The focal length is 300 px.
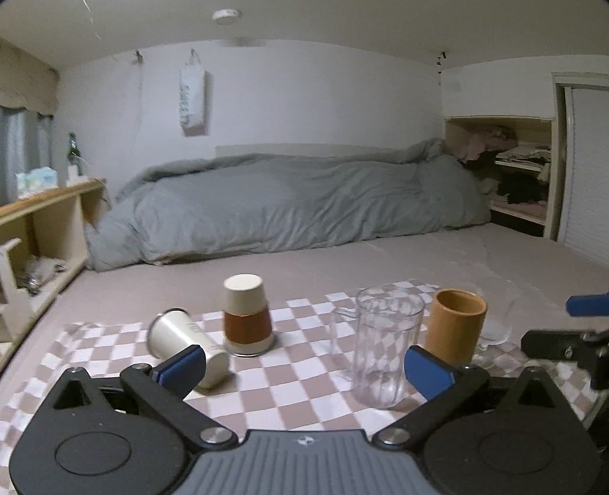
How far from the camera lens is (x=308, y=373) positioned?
1.242 ft

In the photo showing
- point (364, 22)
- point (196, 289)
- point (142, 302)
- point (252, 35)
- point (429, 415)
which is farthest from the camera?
point (252, 35)

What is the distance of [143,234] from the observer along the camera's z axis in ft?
3.143

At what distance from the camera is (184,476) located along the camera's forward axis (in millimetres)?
42

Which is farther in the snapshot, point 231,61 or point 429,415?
point 231,61

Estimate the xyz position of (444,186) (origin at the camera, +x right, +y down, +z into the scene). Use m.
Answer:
(0.729, -0.335, 1.444)

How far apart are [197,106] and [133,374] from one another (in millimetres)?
1363

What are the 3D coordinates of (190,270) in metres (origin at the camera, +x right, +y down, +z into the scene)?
(-0.376, 0.071, 0.942)

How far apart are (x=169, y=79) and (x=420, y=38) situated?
123.1 centimetres

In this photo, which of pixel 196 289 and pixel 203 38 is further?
pixel 203 38

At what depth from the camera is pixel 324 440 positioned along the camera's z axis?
5.7cm

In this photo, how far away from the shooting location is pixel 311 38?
1.280 metres

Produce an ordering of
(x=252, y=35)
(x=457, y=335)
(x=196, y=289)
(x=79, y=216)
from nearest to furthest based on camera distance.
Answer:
(x=457, y=335) < (x=196, y=289) < (x=79, y=216) < (x=252, y=35)

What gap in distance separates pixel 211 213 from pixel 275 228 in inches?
9.59

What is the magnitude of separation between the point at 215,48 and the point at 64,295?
125.4 centimetres

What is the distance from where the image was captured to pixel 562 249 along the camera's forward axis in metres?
0.971

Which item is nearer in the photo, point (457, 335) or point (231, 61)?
point (457, 335)

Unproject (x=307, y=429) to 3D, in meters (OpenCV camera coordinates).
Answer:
(0.003, 0.197, 0.285)

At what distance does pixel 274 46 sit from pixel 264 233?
0.991 metres

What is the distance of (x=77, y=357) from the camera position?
36.9 centimetres

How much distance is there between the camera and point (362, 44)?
134.6 centimetres

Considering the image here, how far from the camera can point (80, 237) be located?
3.072 feet

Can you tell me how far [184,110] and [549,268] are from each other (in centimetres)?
160.3
